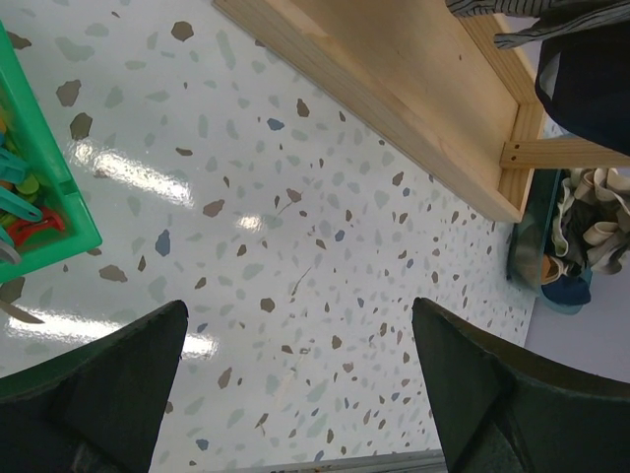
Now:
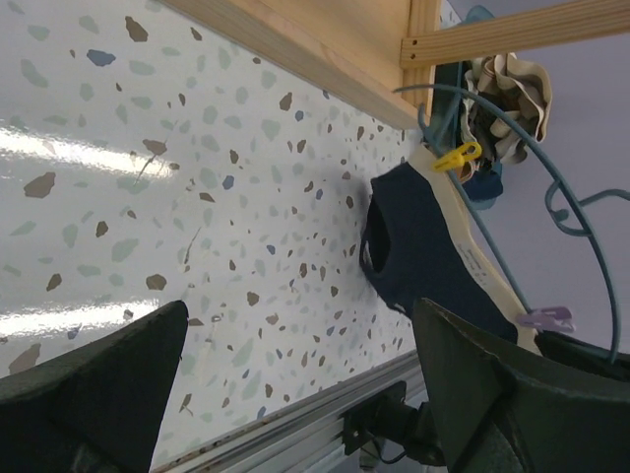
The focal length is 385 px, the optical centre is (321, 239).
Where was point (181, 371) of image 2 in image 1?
[265, 390]
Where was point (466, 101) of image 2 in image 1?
[560, 205]
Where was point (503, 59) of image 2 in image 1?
[603, 173]
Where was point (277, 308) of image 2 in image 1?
[354, 358]
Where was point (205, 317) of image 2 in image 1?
[295, 347]
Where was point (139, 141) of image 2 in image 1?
[284, 189]
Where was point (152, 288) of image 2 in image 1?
[263, 308]
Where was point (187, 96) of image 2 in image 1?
[325, 161]
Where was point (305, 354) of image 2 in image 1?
[369, 411]
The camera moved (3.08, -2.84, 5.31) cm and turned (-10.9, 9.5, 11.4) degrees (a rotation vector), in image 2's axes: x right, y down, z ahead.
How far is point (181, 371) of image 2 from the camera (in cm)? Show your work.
Match in image 1: (265, 390)
Lens distortion: small
Corrected for the turn = (265, 390) rotated by (10.9, -9.5, -11.4) degrees = (227, 328)
Shift in x = 227 - 181 = 46 px
Pixels from centre = 227 - 321 = -94 px
Depth = (focal length × move right - pixels from centre × move ahead) / shift = (385 × 3.08 - (-94) × 5.31) / 46 = (1185.8 - (-499.14)) / 46 = 1684.94 / 46 = 36.6 cm
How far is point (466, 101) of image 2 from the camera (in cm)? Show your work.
Match in image 1: (560, 205)
Lens distortion: small
Corrected for the turn = (560, 205) rotated by (10.9, -9.5, -11.4) degrees = (470, 96)
Shift in y = 96 - 101 = -5 px, too small to triangulate
Depth by eye ≈ 65.7 cm
